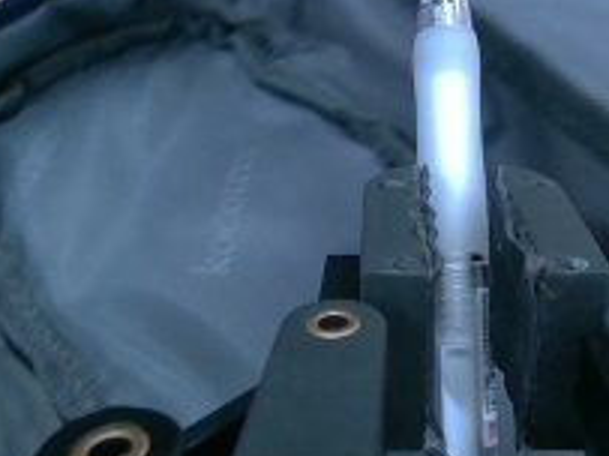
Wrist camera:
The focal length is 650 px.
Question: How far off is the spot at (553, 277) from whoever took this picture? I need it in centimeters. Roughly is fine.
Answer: about 7 centimeters

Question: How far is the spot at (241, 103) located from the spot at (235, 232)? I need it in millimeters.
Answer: about 40 millimeters

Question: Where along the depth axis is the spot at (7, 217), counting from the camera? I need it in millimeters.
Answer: about 168 millimeters

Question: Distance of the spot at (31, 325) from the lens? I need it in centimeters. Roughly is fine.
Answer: about 15 centimeters

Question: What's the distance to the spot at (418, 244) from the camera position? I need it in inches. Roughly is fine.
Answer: about 3 inches

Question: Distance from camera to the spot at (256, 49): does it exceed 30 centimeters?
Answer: nope

